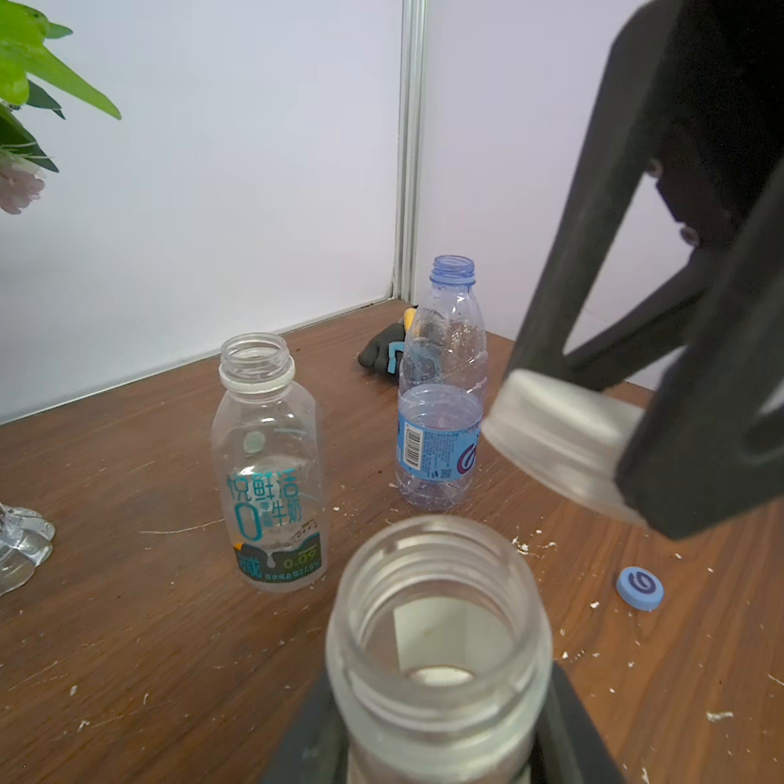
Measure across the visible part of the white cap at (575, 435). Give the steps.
Actual size ≈ 1.8 cm
Opposite edges: (556, 492), (591, 391)
Apparent size = √((591 − 556)² + (492 − 391)²) = 107 px
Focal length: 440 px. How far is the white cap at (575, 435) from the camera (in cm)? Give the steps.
Distance from the camera = focal length × actual size ÷ apparent size = 440 × 1.8 ÷ 107 = 7.4 cm
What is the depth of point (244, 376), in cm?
24.3
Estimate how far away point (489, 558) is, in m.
0.085
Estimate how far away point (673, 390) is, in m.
0.063
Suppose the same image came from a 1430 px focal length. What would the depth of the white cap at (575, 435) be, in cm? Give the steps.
Distance from the camera = focal length × actual size ÷ apparent size = 1430 × 1.8 ÷ 107 = 24.1 cm
